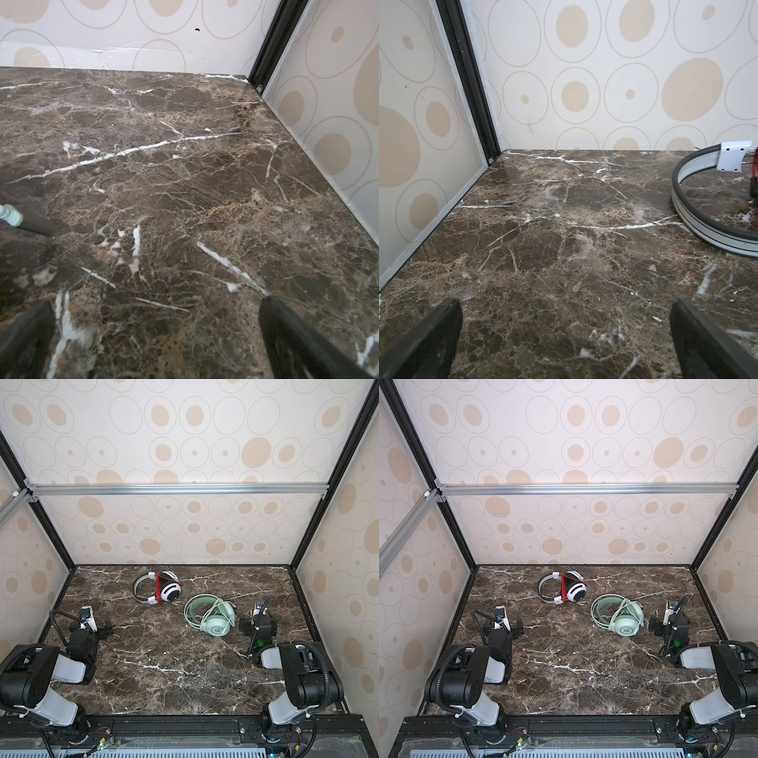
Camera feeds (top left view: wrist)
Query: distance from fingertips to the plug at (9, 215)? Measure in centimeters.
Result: 10.5 cm
